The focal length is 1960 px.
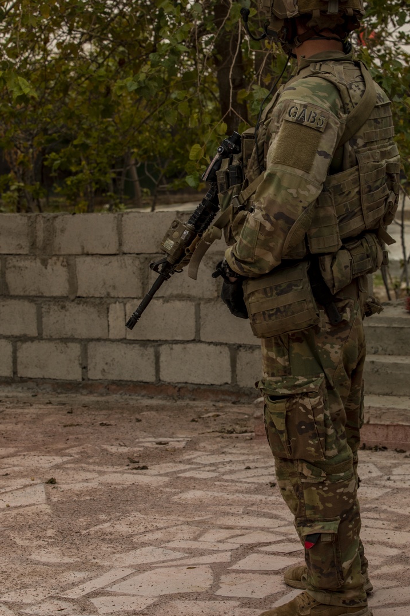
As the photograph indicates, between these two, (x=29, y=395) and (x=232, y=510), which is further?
(x=29, y=395)

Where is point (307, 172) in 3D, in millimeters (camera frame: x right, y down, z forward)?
(300, -397, 5750)

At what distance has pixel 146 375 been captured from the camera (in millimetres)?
13343

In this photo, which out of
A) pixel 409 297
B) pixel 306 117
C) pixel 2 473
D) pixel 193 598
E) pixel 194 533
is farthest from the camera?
pixel 409 297

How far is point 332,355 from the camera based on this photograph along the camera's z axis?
6.11 m

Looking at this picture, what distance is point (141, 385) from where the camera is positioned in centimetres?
1342

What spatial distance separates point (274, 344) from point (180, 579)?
54.1 inches

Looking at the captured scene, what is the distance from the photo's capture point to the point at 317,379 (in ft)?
19.7

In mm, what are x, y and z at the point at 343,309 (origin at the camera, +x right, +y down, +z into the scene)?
(439, 5, 6199)

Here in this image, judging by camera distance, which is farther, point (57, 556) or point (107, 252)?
point (107, 252)

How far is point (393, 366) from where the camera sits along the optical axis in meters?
11.6

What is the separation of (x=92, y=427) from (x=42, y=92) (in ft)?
12.1

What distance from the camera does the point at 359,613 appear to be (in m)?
6.26

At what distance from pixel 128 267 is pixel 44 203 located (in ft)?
20.5

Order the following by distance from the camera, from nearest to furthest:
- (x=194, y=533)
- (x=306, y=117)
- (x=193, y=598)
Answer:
(x=306, y=117), (x=193, y=598), (x=194, y=533)

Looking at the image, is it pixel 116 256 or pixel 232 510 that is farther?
pixel 116 256

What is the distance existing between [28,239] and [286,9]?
7886 millimetres

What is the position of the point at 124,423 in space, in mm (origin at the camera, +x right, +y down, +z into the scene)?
(-494, 706, 12053)

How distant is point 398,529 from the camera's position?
322 inches

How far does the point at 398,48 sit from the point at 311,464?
8.63m

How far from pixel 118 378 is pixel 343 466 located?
7523mm

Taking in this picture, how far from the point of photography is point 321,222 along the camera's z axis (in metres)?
5.98

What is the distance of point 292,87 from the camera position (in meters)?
5.97
